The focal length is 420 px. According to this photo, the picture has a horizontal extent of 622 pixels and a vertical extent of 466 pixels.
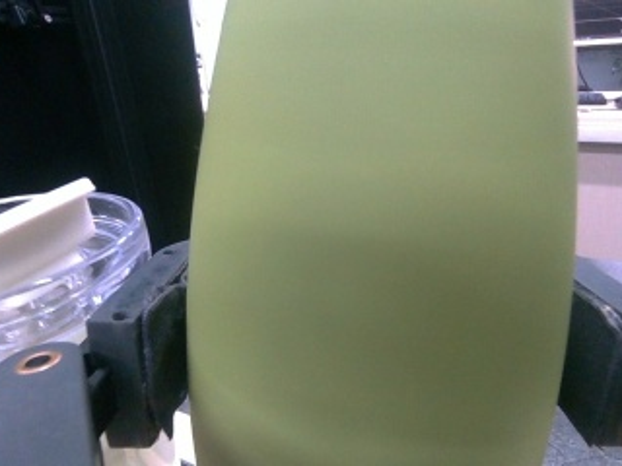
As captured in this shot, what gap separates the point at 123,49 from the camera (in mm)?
1124

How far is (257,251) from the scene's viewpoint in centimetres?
5.8

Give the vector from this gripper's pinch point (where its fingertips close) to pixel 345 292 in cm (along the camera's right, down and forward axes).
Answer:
(-0.7, 0.1, -5.6)

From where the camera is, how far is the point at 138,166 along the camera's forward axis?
4.022 ft

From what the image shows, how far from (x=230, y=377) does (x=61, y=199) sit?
0.08 meters

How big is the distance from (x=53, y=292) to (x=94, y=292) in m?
0.01

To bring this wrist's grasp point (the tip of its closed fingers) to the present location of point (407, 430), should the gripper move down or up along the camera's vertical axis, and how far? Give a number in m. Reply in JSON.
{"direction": "down", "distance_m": 0.021}

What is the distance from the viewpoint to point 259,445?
0.06 meters

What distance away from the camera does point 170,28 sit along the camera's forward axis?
1115 mm

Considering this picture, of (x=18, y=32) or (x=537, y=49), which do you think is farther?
(x=18, y=32)

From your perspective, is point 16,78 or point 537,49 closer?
point 537,49

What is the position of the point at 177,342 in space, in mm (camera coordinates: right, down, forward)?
(-24, 20, 78)

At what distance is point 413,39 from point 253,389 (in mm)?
53

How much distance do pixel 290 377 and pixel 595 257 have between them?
4.787 feet

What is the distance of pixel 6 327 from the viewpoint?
4.49 inches

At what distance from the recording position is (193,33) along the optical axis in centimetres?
111.6

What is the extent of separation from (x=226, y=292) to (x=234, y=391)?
1.6cm

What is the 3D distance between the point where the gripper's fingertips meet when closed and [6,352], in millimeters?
96

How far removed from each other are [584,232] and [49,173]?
1.53 meters

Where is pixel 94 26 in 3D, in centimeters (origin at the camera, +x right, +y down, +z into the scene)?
(-53.3, -51.0, 104.5)

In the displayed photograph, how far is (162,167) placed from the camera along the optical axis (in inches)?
49.72

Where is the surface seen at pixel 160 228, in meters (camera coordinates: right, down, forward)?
(-0.472, -0.015, 1.339)

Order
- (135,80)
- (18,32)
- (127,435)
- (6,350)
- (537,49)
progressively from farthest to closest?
(135,80) > (18,32) > (6,350) > (127,435) > (537,49)

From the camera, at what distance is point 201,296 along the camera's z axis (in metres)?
0.07

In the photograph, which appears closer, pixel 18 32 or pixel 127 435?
pixel 127 435

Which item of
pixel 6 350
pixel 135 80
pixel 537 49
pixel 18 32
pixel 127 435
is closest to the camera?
pixel 537 49

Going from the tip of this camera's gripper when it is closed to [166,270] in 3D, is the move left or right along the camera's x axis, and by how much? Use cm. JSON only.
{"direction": "left", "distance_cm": 3.9}
